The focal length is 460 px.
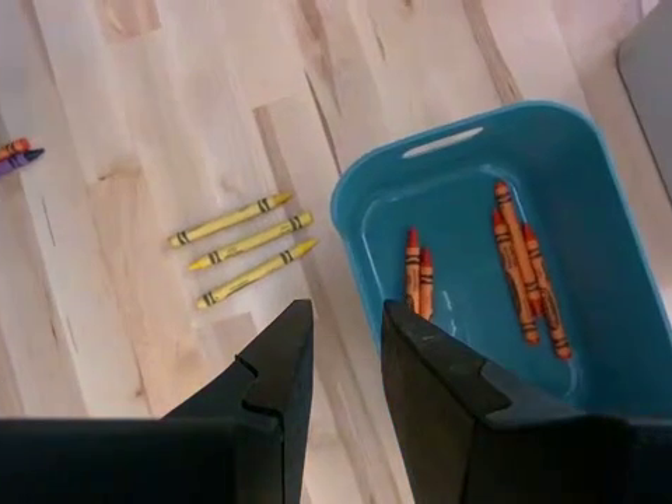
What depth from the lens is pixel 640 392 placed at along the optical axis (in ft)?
0.847

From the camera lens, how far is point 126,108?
31.9cm

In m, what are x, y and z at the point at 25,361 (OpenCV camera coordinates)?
(-0.224, 0.079, 0.314)

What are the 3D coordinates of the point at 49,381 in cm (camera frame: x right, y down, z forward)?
(-20.6, 9.3, 31.4)

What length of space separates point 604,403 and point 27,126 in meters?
0.432

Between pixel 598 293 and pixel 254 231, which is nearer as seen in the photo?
pixel 598 293

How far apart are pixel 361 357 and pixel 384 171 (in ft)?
0.422

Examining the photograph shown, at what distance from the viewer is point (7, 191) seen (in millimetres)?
317

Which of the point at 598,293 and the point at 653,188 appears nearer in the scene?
the point at 598,293

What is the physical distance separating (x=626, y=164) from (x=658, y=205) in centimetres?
3.5

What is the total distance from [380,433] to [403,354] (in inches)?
9.74

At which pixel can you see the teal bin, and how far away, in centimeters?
(469, 209), 31.1 centimeters

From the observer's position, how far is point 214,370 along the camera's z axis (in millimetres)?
314

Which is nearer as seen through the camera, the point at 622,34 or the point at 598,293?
the point at 598,293

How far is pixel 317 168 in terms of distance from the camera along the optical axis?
1.042 feet

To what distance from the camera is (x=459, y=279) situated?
0.310 metres

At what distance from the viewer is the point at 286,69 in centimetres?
32.0

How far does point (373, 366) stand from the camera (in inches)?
12.36
